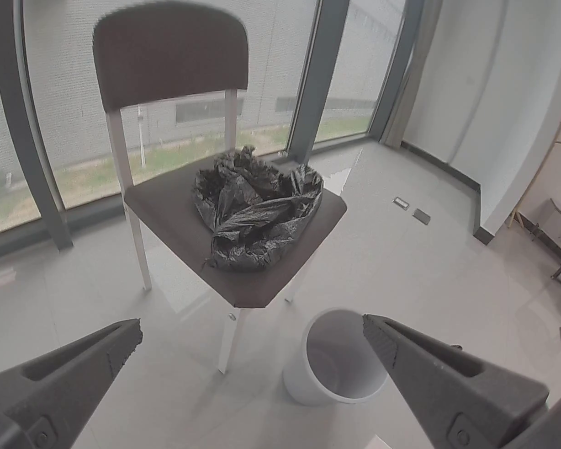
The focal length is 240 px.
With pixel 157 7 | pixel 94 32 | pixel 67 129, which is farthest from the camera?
pixel 67 129

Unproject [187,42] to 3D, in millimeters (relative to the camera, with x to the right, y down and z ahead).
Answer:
(-172, -357, 360)

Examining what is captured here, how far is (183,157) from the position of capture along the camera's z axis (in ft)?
3.541

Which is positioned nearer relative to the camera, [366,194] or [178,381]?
[178,381]

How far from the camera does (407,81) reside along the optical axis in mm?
2126

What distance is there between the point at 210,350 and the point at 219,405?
15.8 centimetres

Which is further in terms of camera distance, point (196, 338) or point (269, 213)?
point (196, 338)

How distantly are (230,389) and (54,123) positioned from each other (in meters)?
1.037

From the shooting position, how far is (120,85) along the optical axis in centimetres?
30.4

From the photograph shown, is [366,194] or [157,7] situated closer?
[157,7]

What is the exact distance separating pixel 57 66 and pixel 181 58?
0.558 meters

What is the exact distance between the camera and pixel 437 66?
79.87 inches

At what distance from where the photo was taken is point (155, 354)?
570 millimetres

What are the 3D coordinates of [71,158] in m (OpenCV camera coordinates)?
(-0.795, -0.243, 0.669)

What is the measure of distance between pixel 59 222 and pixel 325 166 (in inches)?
64.49

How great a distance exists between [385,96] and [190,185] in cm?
265.9

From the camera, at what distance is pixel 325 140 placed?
1.965 metres

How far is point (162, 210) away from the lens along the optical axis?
1.279 feet

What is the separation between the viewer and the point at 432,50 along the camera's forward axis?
1.968 metres

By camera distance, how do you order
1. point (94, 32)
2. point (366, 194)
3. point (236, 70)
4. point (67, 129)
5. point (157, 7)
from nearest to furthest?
point (94, 32) → point (157, 7) → point (236, 70) → point (67, 129) → point (366, 194)

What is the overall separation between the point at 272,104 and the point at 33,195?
1.272m

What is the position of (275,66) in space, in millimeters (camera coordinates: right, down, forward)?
(-6, -869, 1146)

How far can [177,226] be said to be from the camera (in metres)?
0.368
